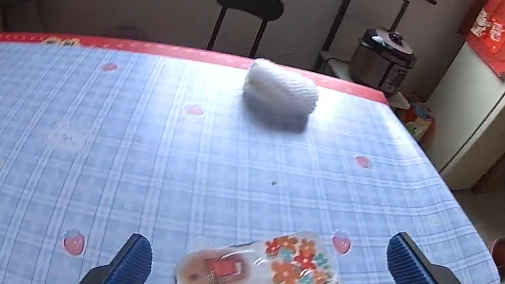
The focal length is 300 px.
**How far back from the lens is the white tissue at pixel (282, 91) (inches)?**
17 in.

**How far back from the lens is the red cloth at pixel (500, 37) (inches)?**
44 in.

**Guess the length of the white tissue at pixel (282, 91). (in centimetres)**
12 cm.

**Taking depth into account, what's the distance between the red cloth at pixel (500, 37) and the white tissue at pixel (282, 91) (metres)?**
1.48 m.

